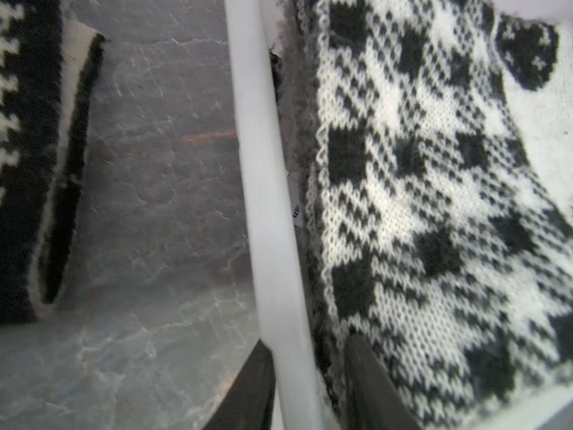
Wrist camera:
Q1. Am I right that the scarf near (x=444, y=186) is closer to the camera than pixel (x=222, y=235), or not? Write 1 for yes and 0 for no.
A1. 1

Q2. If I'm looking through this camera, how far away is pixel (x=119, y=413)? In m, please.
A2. 0.146 m

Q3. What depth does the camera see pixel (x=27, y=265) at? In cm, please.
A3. 12.0 cm

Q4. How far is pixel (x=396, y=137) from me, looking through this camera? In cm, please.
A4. 11.6 cm

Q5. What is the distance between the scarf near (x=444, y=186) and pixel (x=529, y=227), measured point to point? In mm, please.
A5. 48 mm

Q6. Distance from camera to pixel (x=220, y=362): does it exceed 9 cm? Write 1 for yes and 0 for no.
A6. 1

